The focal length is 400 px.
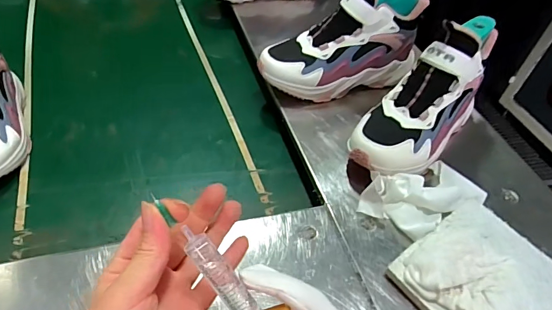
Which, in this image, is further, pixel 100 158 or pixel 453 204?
pixel 100 158

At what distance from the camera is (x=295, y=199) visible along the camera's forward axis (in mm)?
531

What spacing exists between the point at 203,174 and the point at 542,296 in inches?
16.24

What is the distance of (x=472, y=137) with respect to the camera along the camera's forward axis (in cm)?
60.3

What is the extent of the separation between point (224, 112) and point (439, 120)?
31.0 centimetres

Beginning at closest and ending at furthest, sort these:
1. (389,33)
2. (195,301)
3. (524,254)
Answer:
1. (195,301)
2. (524,254)
3. (389,33)

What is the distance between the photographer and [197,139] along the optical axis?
60.1 cm

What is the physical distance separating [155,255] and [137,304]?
1.17 inches

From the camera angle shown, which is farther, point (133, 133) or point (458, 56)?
point (133, 133)

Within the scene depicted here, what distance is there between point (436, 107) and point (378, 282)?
230 mm

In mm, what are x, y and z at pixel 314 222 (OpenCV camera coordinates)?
(44, 81, 471)

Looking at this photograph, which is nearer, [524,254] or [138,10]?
[524,254]

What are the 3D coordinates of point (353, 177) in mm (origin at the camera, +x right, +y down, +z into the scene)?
(97, 31, 520)

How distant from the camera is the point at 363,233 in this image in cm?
46.9

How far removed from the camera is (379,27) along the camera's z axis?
0.59 metres

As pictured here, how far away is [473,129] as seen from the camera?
61.6cm

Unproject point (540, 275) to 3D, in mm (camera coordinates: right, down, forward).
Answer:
(276, 129, 441)

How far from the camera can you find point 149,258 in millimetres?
222

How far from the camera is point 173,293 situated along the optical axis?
0.25m

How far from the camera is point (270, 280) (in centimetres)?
24.3

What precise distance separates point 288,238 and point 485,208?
236 mm

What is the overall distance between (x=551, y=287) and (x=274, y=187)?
0.32 m

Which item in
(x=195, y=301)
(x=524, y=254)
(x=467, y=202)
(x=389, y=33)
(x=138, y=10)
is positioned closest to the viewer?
(x=195, y=301)
